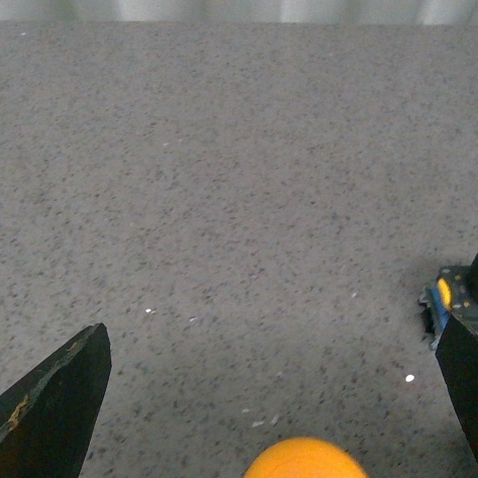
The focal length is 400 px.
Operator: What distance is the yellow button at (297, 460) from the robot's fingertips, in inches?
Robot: about 1.5 inches
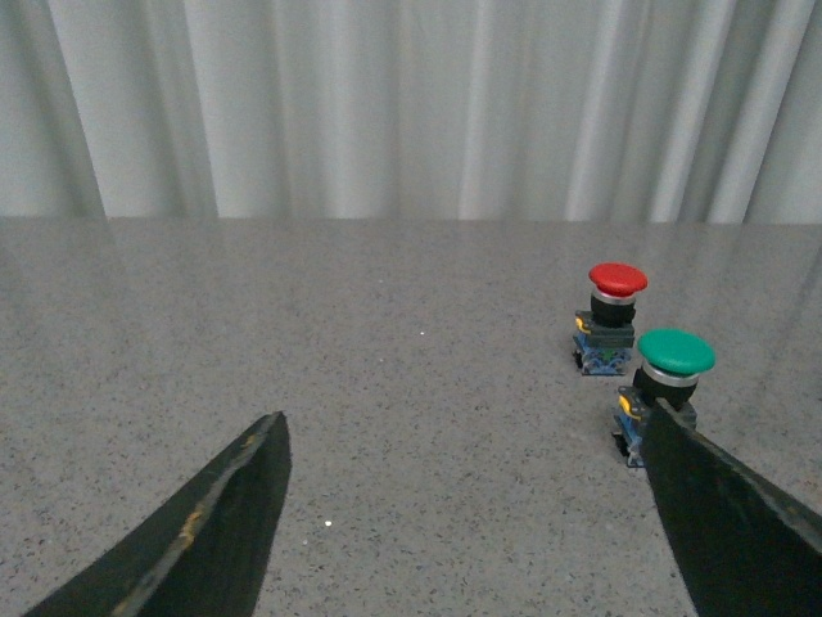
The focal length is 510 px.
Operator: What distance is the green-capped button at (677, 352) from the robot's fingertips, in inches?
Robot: about 8.2 inches
